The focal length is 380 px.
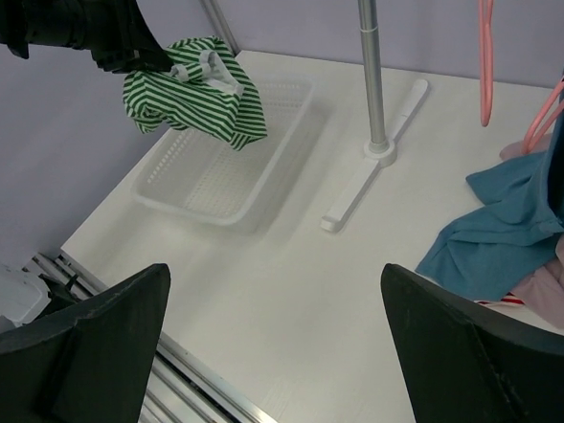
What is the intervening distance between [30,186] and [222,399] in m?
0.606

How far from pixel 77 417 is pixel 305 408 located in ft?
1.535

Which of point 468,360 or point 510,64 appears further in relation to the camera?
point 510,64

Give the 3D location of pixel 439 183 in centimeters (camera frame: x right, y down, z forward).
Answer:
(25.9, -4.6, 62.1)

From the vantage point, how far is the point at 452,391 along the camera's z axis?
0.090m

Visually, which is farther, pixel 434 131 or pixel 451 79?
pixel 451 79

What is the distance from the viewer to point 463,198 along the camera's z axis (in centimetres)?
59.2

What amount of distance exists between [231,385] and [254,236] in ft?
0.824

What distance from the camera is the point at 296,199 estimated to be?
2.283 ft

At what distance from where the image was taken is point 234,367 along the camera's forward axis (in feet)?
1.804

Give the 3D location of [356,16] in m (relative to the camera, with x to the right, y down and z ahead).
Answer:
(0.151, -0.395, 0.769)

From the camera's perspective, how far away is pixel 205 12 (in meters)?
0.979

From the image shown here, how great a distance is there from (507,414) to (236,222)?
1.707 feet

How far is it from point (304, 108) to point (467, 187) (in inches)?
11.91

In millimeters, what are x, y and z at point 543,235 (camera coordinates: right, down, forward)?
(314, 29, 448)

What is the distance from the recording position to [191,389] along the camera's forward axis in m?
0.550

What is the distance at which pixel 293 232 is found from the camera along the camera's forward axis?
656 millimetres

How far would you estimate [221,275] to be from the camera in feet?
2.131

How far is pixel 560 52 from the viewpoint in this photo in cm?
61.2

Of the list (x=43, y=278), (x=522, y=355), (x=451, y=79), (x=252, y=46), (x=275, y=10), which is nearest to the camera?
(x=522, y=355)

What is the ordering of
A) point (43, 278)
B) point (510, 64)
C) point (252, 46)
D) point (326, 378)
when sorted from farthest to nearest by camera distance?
point (252, 46) → point (510, 64) → point (43, 278) → point (326, 378)

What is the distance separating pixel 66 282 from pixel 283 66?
0.706 metres
